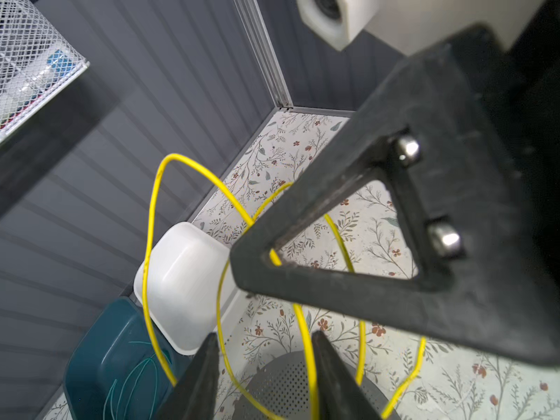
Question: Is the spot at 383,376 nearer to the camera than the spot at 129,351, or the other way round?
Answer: spot at 383,376

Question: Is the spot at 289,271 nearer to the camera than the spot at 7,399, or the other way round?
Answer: spot at 289,271

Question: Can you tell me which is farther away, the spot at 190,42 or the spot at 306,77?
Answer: spot at 306,77

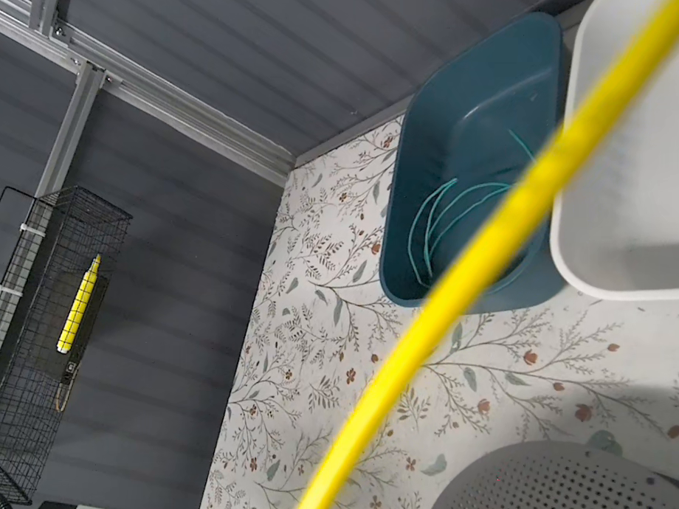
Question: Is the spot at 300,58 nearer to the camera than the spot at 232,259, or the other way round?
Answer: spot at 300,58

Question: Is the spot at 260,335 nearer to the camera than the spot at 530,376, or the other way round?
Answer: spot at 530,376

